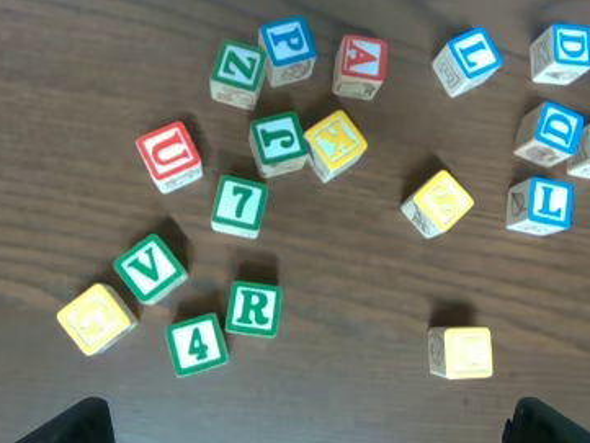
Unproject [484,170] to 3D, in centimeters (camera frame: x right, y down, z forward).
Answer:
(13.5, -3.6, 37.6)

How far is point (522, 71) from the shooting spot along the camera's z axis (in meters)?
0.39

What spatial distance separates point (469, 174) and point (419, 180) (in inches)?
1.50

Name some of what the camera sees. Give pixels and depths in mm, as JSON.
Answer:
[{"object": "lone yellow cube", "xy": [458, 352], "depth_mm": 319}]

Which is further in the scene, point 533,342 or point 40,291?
point 533,342

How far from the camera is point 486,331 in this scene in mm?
323

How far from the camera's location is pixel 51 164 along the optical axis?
0.34 m

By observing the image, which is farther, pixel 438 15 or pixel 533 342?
pixel 438 15

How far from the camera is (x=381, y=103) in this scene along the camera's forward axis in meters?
0.38

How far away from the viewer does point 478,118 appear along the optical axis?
0.38 meters

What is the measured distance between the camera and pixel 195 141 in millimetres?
356

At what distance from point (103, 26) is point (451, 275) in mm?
289

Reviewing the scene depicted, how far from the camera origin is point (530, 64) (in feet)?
1.30

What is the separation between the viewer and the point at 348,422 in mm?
333

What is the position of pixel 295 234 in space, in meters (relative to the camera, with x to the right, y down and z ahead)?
(0.000, 0.009, 0.352)

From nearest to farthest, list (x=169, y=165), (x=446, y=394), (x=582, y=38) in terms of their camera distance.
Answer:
(x=169, y=165) → (x=446, y=394) → (x=582, y=38)

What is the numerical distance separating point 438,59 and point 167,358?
27.2 centimetres

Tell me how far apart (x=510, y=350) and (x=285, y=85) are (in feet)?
0.78
